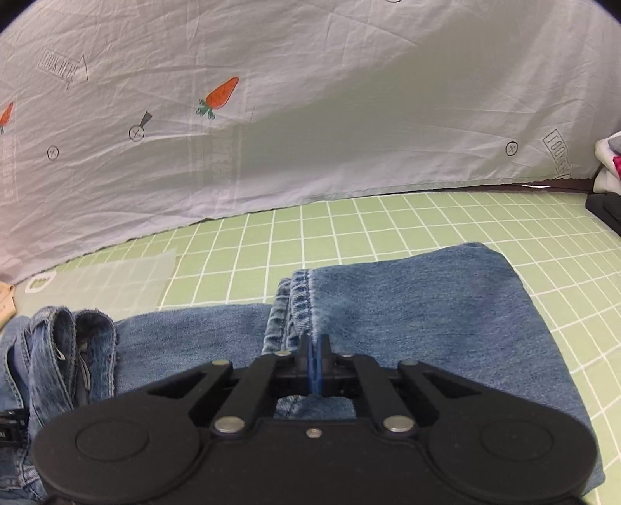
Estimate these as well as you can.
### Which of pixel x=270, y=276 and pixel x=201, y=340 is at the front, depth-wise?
Pixel x=201, y=340.

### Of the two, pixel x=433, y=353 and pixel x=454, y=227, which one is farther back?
Pixel x=454, y=227.

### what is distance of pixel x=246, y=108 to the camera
32.8 cm.

